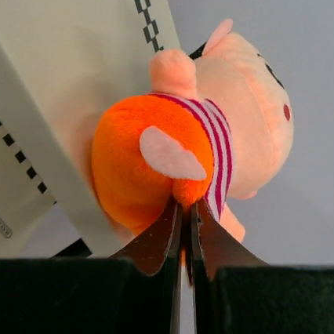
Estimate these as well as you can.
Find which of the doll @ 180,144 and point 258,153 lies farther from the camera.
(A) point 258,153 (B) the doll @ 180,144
(A) point 258,153

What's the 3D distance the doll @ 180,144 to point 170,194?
0.9 inches.

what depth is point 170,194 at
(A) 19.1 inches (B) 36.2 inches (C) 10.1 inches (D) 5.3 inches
(D) 5.3 inches

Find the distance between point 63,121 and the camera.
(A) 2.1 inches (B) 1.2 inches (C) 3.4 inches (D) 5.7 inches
(D) 5.7 inches

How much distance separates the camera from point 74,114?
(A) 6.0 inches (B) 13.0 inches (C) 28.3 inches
(A) 6.0 inches

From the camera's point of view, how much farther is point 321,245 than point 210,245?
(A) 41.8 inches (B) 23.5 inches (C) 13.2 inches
(C) 13.2 inches

